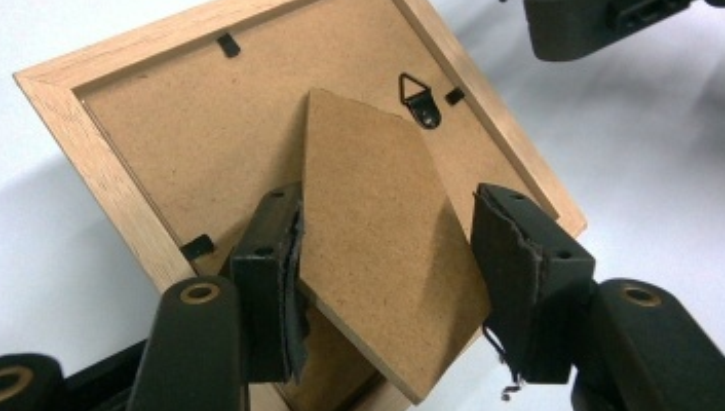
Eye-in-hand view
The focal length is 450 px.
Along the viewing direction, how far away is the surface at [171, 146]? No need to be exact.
10 cm.
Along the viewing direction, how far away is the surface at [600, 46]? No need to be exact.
12 cm.
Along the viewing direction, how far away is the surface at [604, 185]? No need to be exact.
20 cm.
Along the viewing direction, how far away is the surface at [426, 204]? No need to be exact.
10 cm.
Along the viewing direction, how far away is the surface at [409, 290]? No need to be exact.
8 cm.
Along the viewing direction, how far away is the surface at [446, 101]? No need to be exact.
14 cm.
